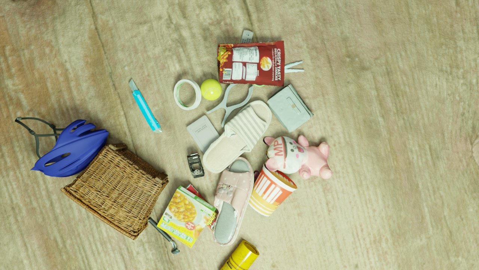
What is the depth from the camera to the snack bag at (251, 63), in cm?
103.5
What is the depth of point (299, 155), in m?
1.018
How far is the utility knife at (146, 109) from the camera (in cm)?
106.7
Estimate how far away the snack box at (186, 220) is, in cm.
106.3
